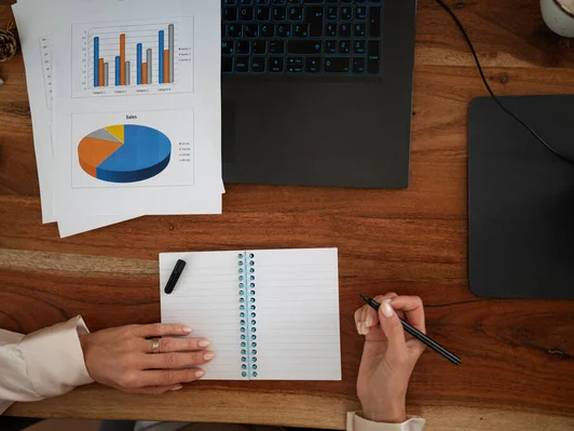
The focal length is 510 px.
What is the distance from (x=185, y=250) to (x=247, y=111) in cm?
25

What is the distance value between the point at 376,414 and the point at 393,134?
433mm

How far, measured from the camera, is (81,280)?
34.4 inches

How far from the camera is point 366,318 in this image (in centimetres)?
76

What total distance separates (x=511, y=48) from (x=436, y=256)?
35 centimetres

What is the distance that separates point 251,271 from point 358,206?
20 centimetres

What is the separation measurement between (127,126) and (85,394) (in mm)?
459

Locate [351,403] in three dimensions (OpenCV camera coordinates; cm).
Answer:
(10, 30, 82)

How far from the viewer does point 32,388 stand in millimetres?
824

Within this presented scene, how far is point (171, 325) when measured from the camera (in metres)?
0.84

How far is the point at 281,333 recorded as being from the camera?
83 centimetres

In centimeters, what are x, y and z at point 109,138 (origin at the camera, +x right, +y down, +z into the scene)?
(-30, -13, 85)

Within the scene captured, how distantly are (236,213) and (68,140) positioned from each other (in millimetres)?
316

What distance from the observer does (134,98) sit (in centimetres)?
85

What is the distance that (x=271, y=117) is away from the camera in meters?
0.82

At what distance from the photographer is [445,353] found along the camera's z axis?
2.49 ft

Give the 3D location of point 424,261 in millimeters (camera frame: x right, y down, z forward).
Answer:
(219, 74, 816)

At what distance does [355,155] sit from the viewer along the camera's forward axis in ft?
2.65
